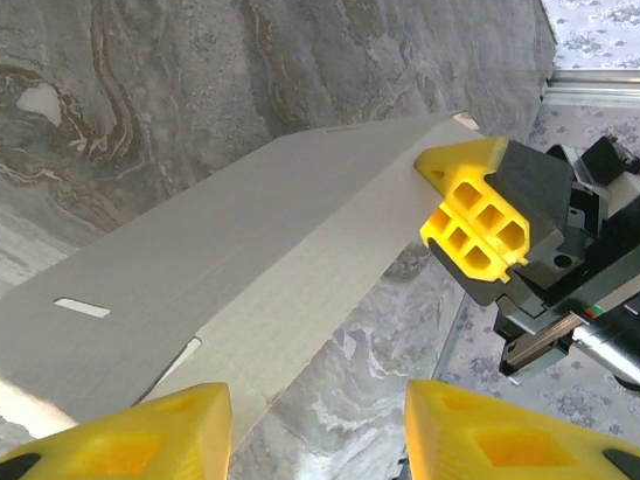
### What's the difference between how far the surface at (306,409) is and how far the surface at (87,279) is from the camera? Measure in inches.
12.1

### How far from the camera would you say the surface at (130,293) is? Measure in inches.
5.7

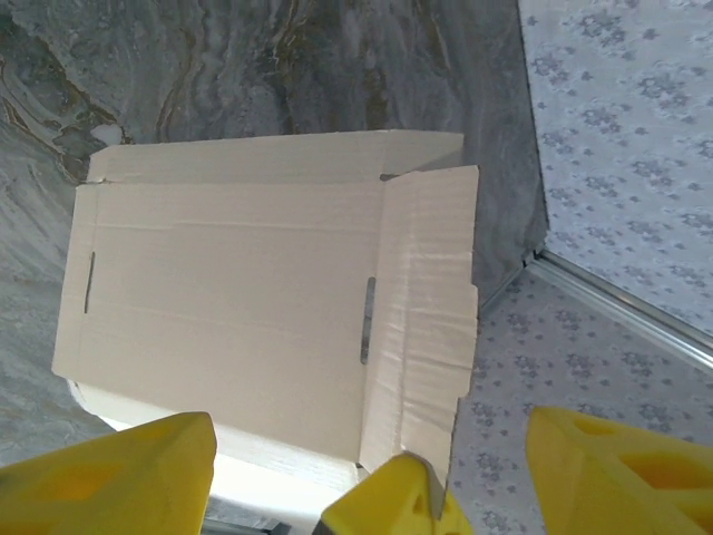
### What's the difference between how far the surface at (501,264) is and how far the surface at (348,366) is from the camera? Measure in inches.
21.9

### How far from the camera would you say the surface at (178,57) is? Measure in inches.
12.4

